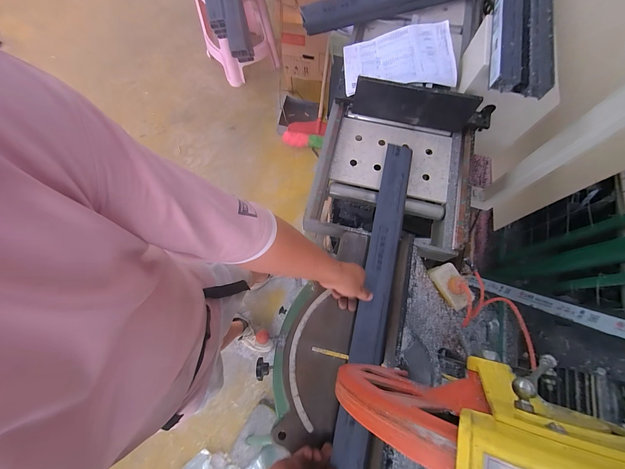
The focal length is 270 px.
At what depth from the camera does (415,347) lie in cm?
53.6

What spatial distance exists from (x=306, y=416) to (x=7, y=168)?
0.577 m

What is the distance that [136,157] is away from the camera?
8.93 inches

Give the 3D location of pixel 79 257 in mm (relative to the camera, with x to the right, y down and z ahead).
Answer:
(-171, 17, 196)

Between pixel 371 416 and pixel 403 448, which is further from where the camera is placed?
pixel 371 416

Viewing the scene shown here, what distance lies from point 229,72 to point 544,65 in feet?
5.872

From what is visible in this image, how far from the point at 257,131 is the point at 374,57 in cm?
111.2

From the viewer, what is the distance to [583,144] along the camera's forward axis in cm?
58.7

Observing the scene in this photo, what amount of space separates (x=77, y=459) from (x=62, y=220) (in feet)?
0.697

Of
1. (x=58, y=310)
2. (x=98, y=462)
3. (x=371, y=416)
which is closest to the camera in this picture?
(x=58, y=310)

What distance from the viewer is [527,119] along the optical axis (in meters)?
0.734

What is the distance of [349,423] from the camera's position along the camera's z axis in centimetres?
51.3

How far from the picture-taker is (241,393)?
122.9 cm

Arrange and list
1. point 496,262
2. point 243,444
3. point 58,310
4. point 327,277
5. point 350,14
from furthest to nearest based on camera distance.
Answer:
point 496,262 → point 243,444 → point 350,14 → point 327,277 → point 58,310

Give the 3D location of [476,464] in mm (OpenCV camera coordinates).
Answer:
(93, 131, 151)

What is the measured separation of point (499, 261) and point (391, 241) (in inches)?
37.30

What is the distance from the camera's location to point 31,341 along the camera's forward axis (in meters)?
0.171

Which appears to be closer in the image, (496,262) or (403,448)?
(403,448)

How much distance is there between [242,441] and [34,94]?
53.45 inches

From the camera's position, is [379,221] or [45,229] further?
[379,221]

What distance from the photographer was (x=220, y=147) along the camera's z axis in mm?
1729

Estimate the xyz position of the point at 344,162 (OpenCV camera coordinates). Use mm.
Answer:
(86, -197, 728)

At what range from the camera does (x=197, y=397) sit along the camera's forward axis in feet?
1.599
